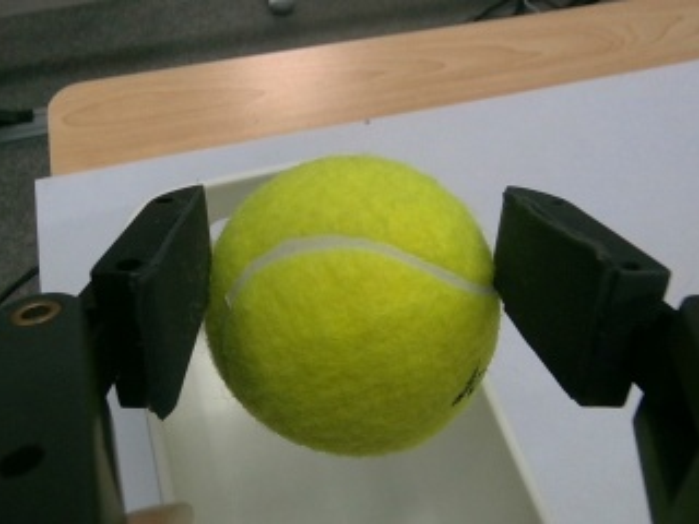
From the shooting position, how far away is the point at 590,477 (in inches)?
8.78

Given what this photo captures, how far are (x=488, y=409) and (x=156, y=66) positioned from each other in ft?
4.45

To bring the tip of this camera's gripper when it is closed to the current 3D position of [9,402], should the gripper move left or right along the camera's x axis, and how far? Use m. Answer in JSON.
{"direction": "left", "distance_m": 0.034}

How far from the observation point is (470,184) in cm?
29.7

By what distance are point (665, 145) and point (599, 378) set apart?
1.085ft

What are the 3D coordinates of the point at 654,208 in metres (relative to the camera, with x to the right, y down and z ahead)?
(0.189, -0.033, 0.304)

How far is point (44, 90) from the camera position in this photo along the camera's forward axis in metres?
1.16

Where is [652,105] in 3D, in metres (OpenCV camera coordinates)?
(0.216, -0.112, 0.350)

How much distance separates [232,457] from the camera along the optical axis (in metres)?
0.21

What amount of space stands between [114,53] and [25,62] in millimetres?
230

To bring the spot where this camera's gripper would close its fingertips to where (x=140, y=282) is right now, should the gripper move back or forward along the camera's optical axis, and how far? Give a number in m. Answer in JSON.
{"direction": "back", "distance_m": 0.047}

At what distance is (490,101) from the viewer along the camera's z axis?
13.18 inches

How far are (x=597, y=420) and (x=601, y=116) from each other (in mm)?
213

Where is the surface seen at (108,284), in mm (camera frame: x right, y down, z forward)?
(-32, 3, 62)

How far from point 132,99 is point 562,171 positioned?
0.30 m

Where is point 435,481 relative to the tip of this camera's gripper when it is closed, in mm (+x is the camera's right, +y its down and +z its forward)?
(37, 95, 88)

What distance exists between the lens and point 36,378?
5.1cm

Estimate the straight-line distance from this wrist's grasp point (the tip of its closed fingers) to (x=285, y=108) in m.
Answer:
0.26

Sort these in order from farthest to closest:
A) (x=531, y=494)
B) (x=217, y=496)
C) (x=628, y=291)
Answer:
(x=217, y=496) → (x=531, y=494) → (x=628, y=291)

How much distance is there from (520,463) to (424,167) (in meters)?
0.20

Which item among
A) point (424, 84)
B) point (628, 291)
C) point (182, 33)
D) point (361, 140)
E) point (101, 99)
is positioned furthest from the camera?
point (182, 33)

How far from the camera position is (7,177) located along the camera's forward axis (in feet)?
3.40

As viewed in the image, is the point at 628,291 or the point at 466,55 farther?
the point at 466,55

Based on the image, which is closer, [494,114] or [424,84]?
[494,114]

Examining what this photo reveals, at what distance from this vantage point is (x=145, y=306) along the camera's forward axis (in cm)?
6.2

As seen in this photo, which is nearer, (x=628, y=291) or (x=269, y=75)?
(x=628, y=291)

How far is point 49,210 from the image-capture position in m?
0.26
